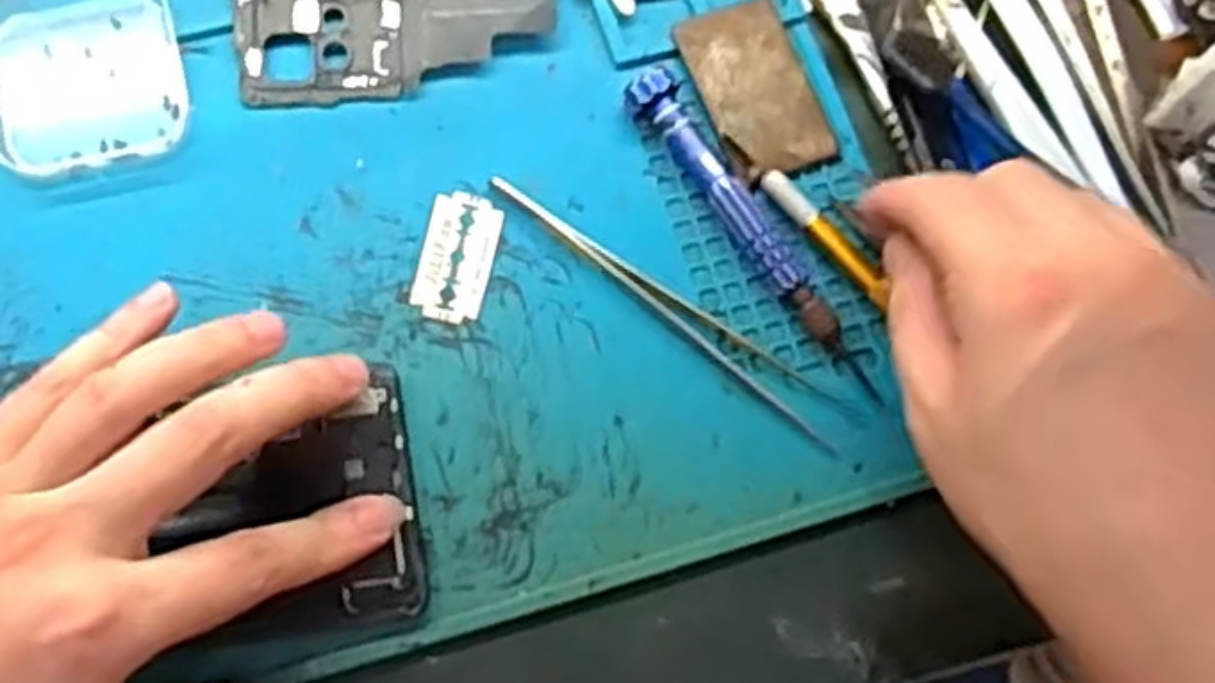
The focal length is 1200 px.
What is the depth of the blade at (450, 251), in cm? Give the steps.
Edge pixels: (474, 193), (438, 323)
Physical span across the view ≈ 4.3 cm
Apparent span = √((474 − 438)² + (323 − 193)²) = 135 px
Distance from the camera = focal length × physical span ÷ apparent span = 1200 × 4.3 ÷ 135 = 38.2 cm
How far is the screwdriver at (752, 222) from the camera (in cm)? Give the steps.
Edge pixels: (644, 68), (869, 395)
Physical span across the view ≈ 12.6 cm
Apparent span = √((869 − 644)² + (395 − 68)²) = 397 px
Distance from the camera = focal length × physical span ÷ apparent span = 1200 × 12.6 ÷ 397 = 38.1 cm
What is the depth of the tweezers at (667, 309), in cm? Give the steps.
Edge pixels: (489, 185), (832, 443)
Physical span across the view ≈ 13.5 cm
Apparent span = √((832 − 489)² + (443 − 185)²) = 429 px
Distance from the camera = focal length × physical span ÷ apparent span = 1200 × 13.5 ÷ 429 = 37.8 cm
